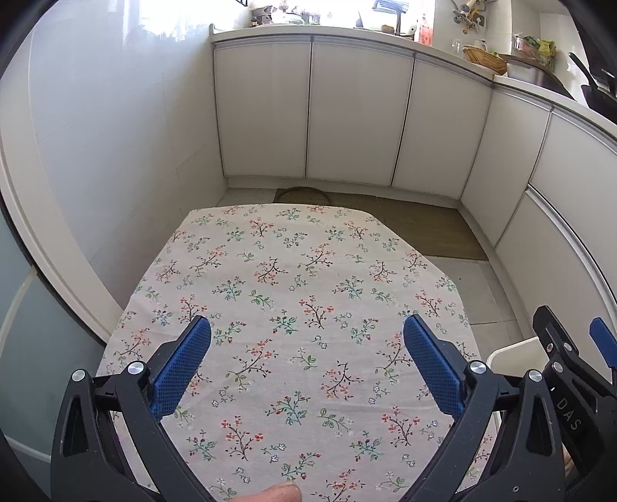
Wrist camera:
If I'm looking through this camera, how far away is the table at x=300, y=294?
0.38 meters, roughly.
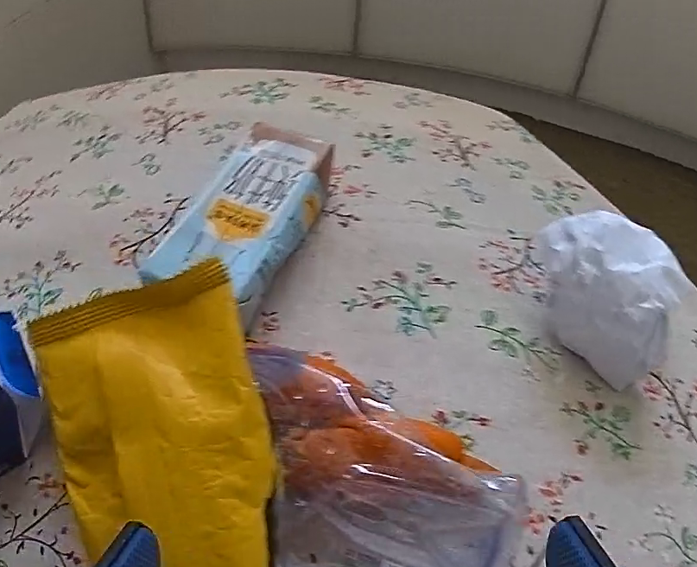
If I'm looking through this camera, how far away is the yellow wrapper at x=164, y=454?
0.15 meters, roughly.
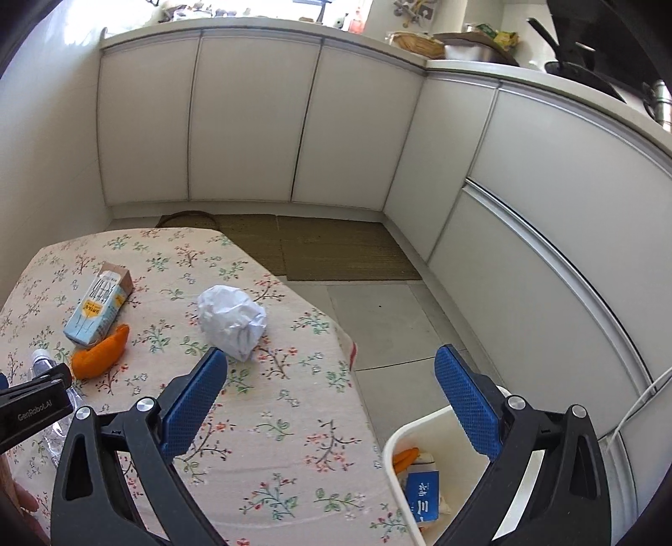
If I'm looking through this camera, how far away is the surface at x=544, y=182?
0.39 meters, roughly.
